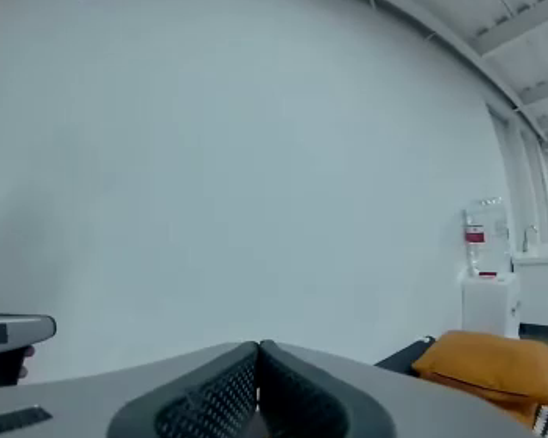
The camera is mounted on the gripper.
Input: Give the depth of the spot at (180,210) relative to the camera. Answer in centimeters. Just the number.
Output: 65.0
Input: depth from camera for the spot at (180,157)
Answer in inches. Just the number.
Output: 26.4
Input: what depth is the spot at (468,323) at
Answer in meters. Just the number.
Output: 1.185
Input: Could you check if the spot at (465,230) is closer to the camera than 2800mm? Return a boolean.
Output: True
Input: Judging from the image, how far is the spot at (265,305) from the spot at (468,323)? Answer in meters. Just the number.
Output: 1.375
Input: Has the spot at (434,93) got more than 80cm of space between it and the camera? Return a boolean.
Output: True
